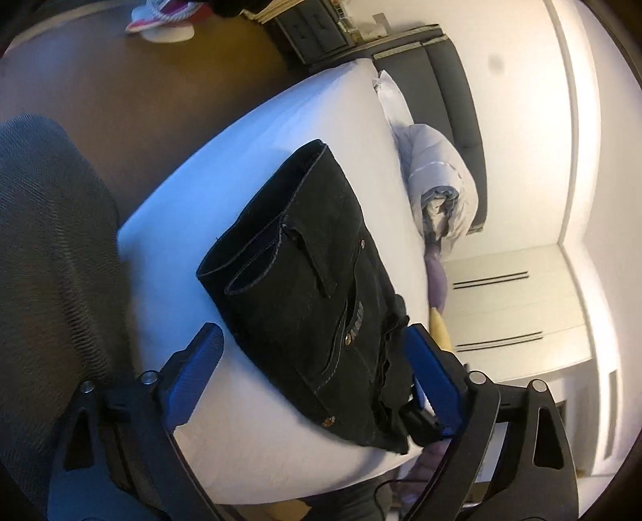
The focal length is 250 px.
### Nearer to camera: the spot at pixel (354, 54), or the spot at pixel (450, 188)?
The spot at pixel (450, 188) is the nearer one.

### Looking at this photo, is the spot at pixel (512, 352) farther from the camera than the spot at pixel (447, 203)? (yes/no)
yes

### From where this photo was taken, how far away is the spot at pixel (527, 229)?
Around 2.20 m.

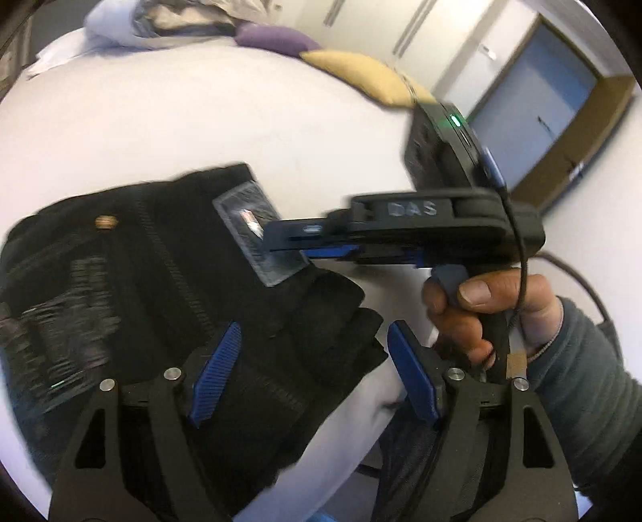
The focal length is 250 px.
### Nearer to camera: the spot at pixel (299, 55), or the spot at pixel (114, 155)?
The spot at pixel (114, 155) is the nearer one.

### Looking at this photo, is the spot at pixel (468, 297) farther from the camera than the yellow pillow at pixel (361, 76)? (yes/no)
no

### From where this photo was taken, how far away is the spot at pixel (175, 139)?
Around 0.23 m.

